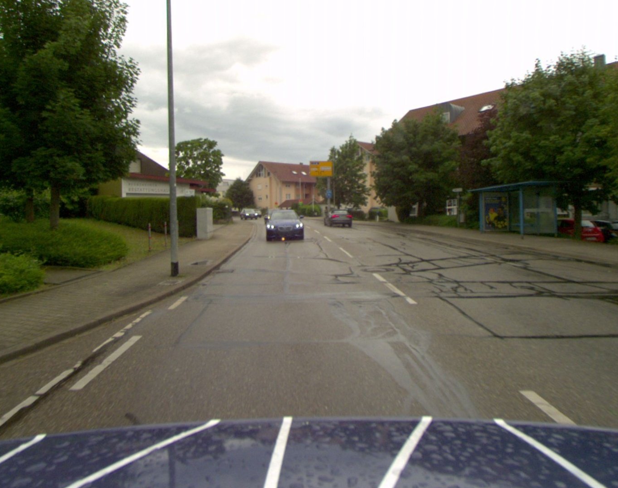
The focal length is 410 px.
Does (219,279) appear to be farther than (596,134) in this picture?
No

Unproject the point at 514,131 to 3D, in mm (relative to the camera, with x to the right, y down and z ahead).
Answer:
(9173, -5093, 18723)

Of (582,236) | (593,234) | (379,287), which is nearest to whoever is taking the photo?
(379,287)

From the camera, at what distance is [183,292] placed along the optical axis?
26.9 feet

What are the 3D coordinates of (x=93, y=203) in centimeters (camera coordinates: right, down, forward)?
(-1914, -356, 3518)

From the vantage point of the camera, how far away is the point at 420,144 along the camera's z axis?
101ft

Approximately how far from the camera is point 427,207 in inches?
1323

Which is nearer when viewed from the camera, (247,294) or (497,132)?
(247,294)

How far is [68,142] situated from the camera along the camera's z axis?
9.77 metres

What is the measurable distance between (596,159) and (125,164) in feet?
66.4

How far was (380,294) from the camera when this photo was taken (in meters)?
8.77

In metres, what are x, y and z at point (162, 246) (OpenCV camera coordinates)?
(-5.92, 0.09, 16.19)

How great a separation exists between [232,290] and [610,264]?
37.7ft

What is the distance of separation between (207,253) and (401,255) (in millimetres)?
7118

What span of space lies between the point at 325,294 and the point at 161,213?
1556 cm

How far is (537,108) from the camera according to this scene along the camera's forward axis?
16.8m

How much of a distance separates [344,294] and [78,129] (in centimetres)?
782

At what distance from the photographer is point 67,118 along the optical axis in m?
9.68

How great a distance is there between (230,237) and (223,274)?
1222 centimetres

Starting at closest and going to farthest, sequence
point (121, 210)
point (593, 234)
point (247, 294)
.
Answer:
point (247, 294), point (593, 234), point (121, 210)

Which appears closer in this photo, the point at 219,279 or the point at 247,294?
the point at 247,294

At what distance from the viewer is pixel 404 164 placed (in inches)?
1205

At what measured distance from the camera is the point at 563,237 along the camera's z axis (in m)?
22.6
